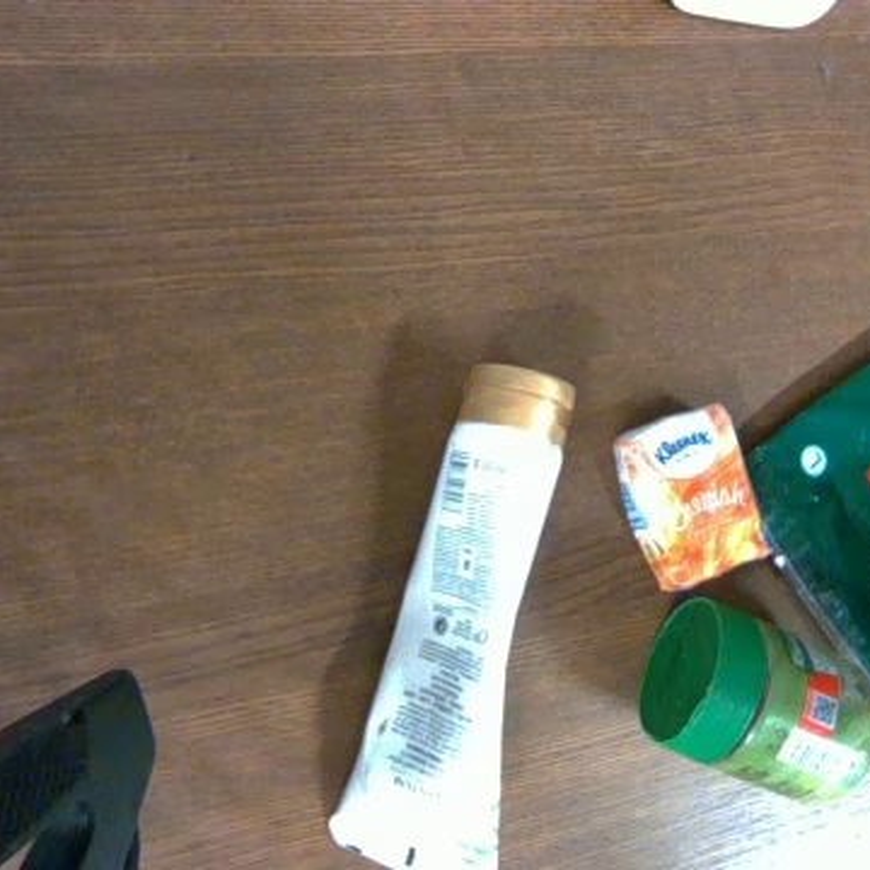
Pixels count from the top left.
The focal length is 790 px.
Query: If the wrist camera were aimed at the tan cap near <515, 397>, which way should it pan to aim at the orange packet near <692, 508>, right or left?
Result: Right.
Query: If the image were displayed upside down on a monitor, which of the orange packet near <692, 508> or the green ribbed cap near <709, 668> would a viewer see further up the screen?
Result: The green ribbed cap.
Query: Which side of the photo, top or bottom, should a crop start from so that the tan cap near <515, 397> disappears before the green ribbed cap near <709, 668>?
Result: Top.
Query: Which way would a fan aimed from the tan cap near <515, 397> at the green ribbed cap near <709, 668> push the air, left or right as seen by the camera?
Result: Right.
